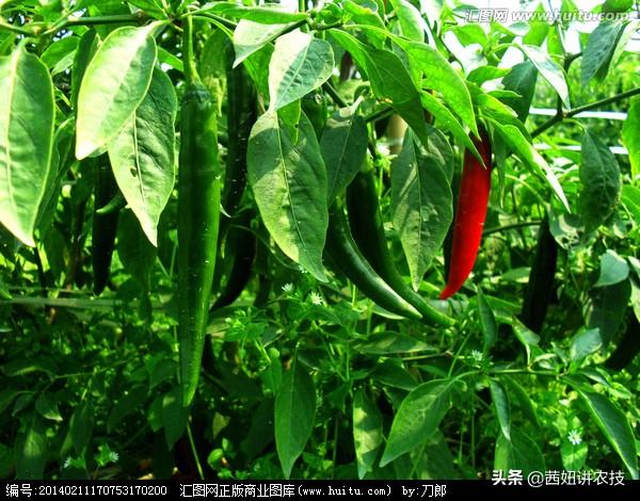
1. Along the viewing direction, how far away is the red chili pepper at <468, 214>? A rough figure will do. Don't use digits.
Eighty-seven centimetres.
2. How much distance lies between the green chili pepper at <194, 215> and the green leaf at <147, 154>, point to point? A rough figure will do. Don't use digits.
Six centimetres.
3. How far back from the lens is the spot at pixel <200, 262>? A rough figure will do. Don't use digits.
Seventy centimetres.
